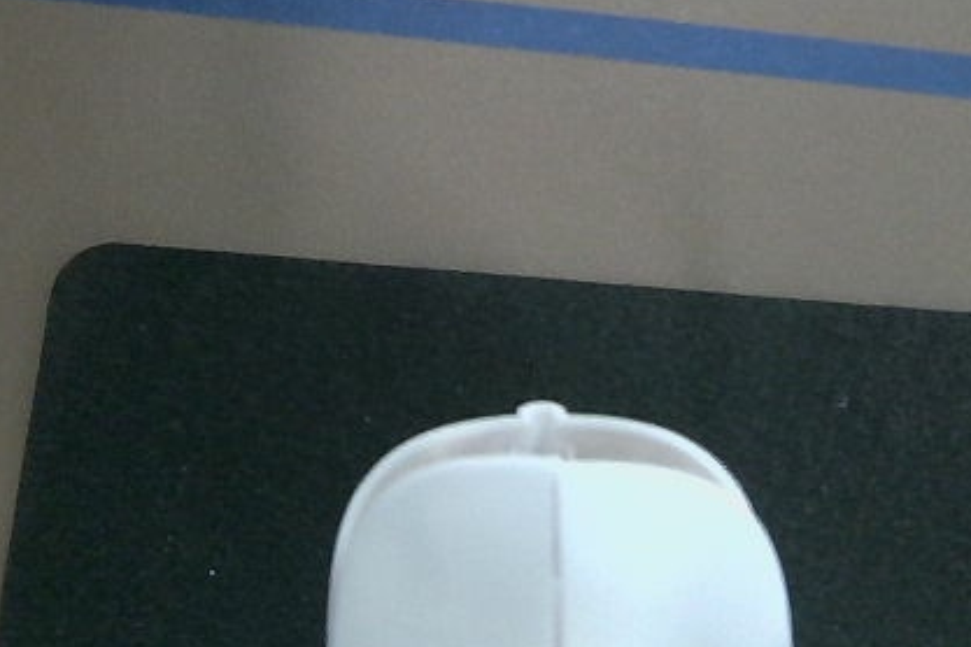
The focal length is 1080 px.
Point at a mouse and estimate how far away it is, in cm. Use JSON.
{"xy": [560, 585], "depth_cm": 12.1}
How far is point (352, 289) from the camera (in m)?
0.208
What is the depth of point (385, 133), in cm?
21.7
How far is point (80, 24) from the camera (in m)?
0.216
